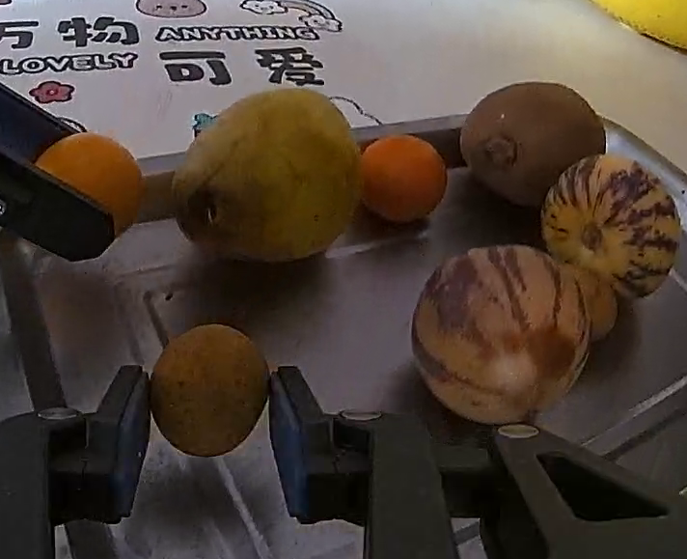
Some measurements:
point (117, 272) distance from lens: 0.219m
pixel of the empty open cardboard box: can't see any empty open cardboard box
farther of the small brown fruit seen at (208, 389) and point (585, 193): point (585, 193)
